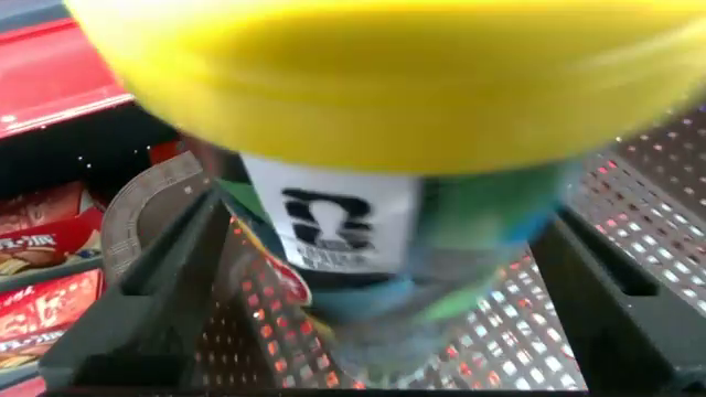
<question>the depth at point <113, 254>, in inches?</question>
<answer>5.9 inches.</answer>
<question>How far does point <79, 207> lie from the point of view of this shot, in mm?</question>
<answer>447 millimetres.</answer>
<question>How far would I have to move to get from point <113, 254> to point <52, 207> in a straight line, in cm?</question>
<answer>39.9 centimetres.</answer>
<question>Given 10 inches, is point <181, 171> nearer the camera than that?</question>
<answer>Yep.</answer>
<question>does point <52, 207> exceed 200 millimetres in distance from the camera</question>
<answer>Yep.</answer>
